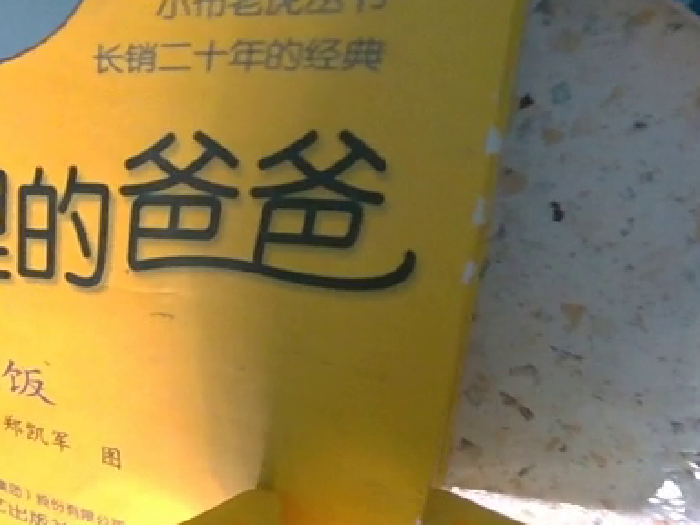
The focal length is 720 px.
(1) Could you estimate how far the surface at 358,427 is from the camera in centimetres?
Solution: About 9 centimetres.
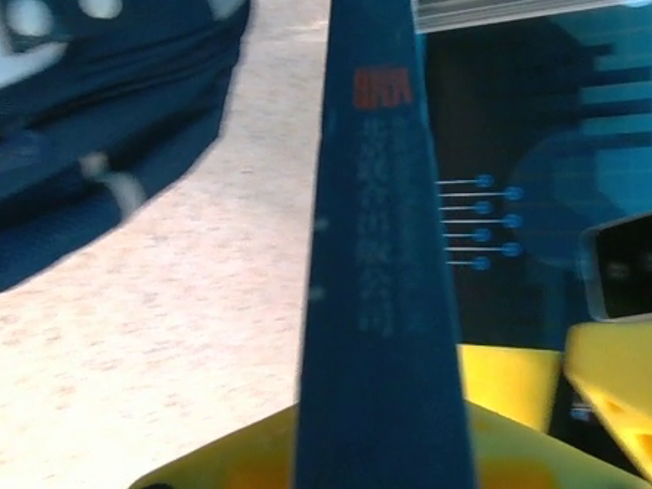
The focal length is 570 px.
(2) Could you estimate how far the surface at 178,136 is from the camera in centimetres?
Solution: About 31 centimetres.
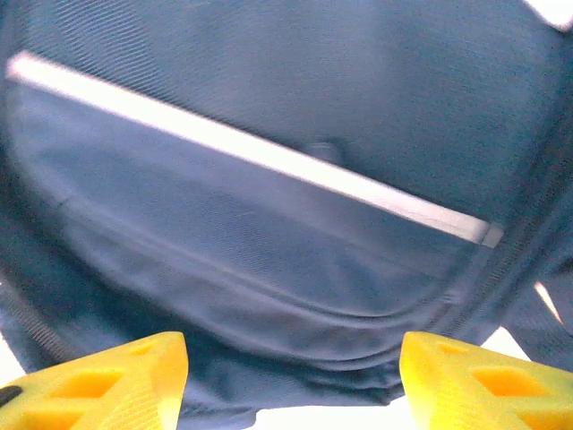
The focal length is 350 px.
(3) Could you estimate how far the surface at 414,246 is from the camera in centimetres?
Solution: About 16 centimetres.
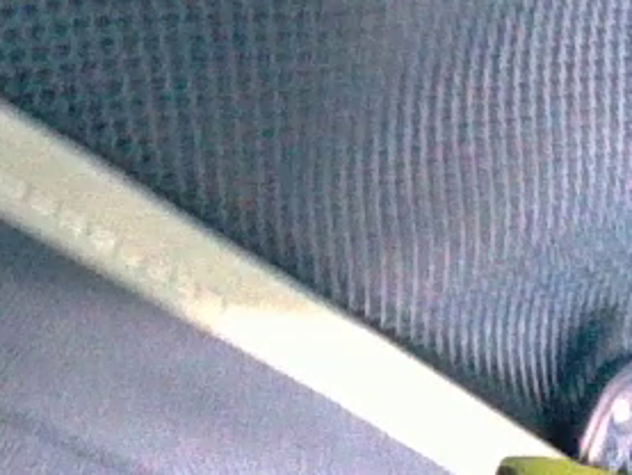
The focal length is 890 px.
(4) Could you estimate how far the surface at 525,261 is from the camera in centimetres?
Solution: About 12 centimetres.
